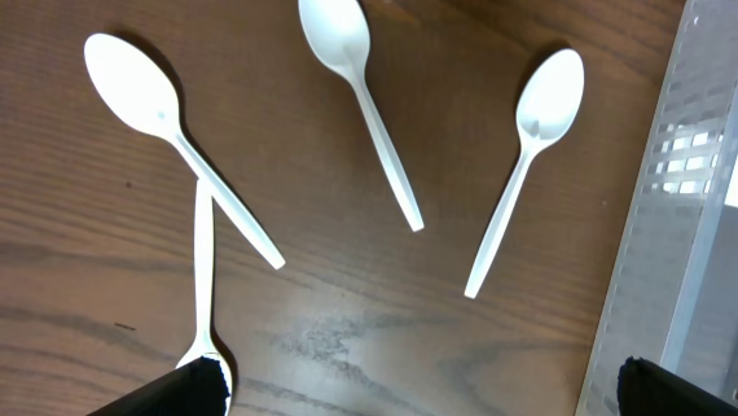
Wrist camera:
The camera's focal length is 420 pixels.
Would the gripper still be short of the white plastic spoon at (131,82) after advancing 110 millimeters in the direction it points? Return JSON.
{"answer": true}

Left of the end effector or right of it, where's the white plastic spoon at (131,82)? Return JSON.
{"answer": "left"}

